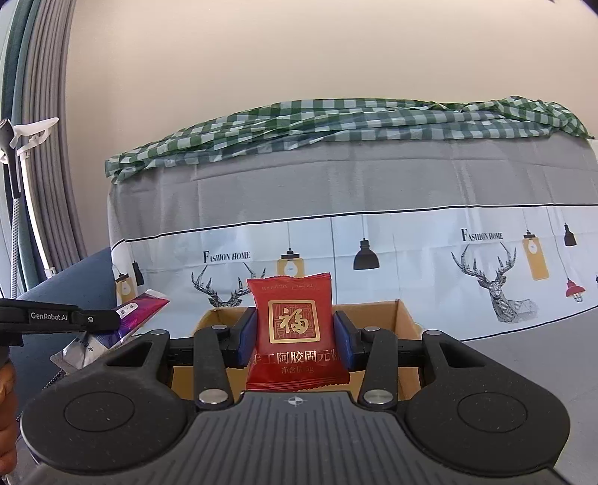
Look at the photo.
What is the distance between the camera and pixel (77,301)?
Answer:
0.455 m
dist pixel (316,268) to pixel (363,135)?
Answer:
0.326 m
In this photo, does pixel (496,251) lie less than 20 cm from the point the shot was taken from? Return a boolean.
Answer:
false
